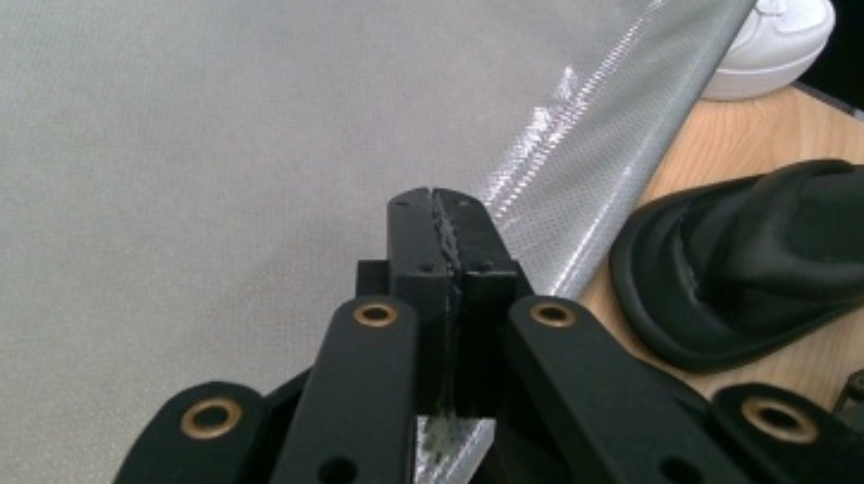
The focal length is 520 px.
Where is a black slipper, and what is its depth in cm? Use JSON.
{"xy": [750, 256], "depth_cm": 29.5}
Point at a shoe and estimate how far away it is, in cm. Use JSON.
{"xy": [779, 44], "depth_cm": 40.1}
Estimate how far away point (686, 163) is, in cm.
39.4
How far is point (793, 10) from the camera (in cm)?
40.4
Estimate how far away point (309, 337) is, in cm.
9.5
